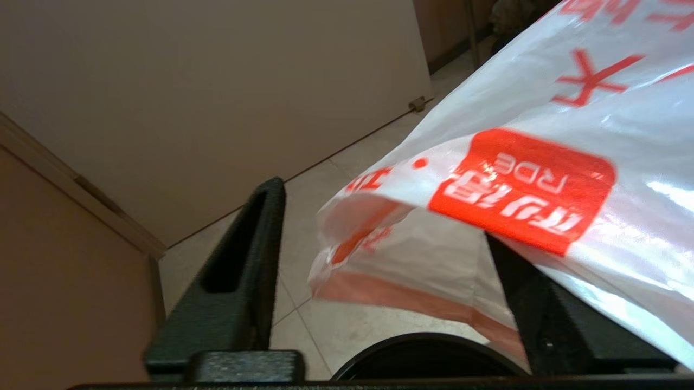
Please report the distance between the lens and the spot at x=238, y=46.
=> In camera coordinates, the spot at x=238, y=46 has a depth of 846 millimetres.
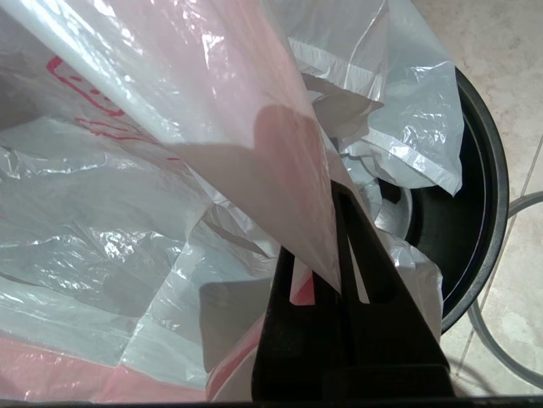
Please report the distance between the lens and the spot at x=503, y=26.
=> In camera coordinates, the spot at x=503, y=26 has a depth of 451 millimetres.
